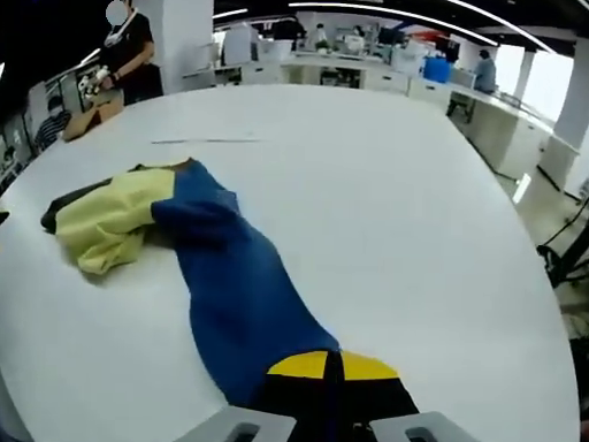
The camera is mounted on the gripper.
How far does the camera sit from the surface at (437,250)? Use a full sentence.
=> The surface at (437,250) is at a depth of 211 mm.
Please report the distance between the lens and the surface at (527,214). Use a full sentence.
=> The surface at (527,214) sits 1425 mm from the camera.
Quick one: the surface at (463,238) nearer the lens than the surface at (335,321)? Reply YES or NO.
=> NO
i need the depth for the surface at (214,151)
Use a full sentence.
=> The distance between the lens and the surface at (214,151) is 380 mm.
What's the distance to the surface at (249,253) from the camera position? Use a full sentence.
=> The camera sees the surface at (249,253) at a depth of 187 mm.
